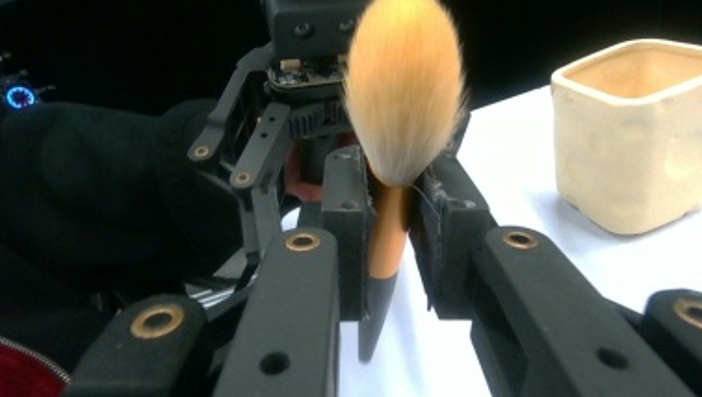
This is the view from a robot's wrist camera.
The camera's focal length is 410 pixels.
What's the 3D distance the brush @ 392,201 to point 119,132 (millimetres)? approximately 290 mm
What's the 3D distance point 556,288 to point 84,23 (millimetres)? approximately 1000 mm
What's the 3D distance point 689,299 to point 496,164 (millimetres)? approximately 367 mm
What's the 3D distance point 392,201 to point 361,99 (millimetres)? approximately 28 mm
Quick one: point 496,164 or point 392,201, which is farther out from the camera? point 496,164
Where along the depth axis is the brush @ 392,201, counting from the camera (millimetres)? approximately 100 mm
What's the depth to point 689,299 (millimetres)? approximately 59 mm
